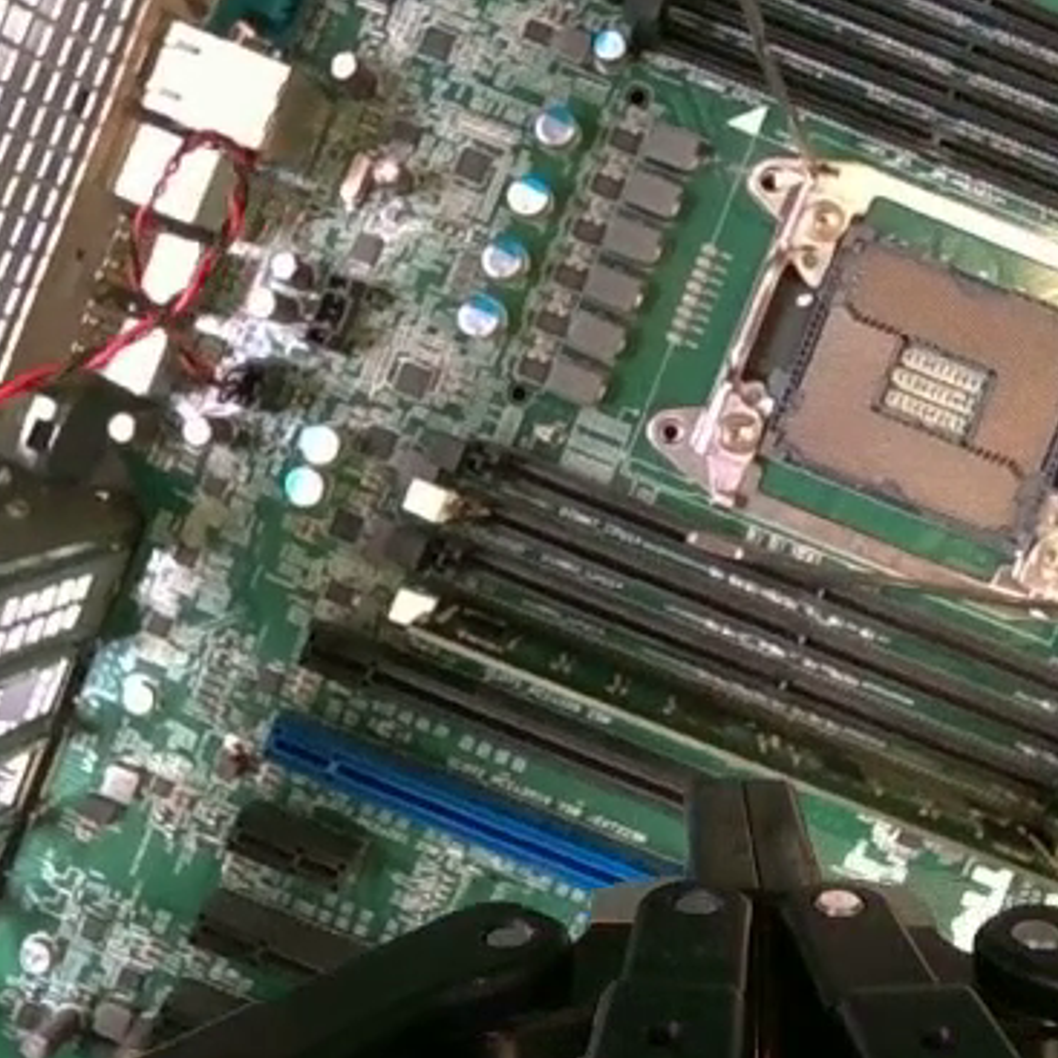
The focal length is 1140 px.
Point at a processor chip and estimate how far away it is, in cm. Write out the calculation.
Location: (938, 381)
Opposite edges: (892, 501), (979, 281)
Apparent size = √((979 − 892)² + (501 − 281)²) = 237 px
Real size ≈ 4.9 cm
Depth = focal length × real size ÷ apparent size = 1140 × 4.9 ÷ 237 = 23.6 cm
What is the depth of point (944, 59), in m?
0.24
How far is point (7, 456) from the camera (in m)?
0.21
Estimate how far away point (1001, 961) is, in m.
0.10
